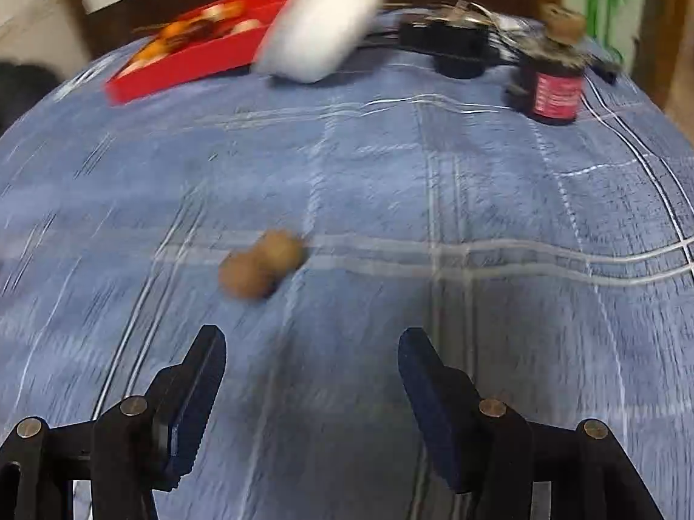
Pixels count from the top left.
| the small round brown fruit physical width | 2.6 centimeters. |
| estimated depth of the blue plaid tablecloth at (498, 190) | 19.0 centimeters. |
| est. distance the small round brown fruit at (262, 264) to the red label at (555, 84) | 23.9 centimeters. |
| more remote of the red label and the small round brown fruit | The red label. |
